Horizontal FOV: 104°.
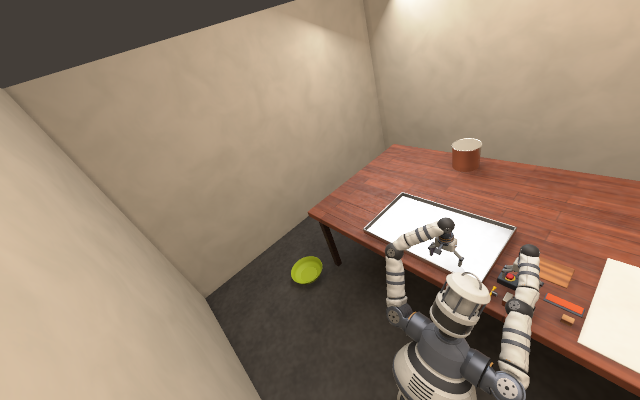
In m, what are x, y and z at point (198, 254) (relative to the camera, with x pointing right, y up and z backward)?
(-1.327, -0.595, -2.752)

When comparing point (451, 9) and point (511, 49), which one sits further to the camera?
point (451, 9)

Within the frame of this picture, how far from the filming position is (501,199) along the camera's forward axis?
1.824 m

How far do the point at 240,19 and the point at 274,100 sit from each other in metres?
0.770

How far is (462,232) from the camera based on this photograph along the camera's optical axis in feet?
5.508

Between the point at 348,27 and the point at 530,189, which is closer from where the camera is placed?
the point at 530,189

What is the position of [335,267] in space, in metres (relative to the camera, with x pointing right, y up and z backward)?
(0.171, -0.744, -2.776)

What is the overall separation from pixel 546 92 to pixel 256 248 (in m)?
3.495

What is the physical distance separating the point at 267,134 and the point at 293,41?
1.037 m

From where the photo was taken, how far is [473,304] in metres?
0.862

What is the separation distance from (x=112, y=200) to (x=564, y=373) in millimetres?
3524

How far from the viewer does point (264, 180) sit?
301.4 cm

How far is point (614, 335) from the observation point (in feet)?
3.473

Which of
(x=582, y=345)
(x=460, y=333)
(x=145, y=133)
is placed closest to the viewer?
(x=460, y=333)

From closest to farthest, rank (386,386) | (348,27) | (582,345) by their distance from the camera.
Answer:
(582,345) → (386,386) → (348,27)

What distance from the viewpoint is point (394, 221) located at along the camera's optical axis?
1936mm

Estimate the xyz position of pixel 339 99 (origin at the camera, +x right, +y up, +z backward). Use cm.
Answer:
(26.3, 135.4, -339.5)

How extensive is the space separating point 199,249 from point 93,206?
50.14 inches

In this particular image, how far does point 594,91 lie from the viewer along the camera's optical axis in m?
2.170

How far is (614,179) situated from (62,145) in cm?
386.8

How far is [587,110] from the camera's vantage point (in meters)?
2.268

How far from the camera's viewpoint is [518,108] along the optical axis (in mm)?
2635

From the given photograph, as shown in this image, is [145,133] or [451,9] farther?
[451,9]
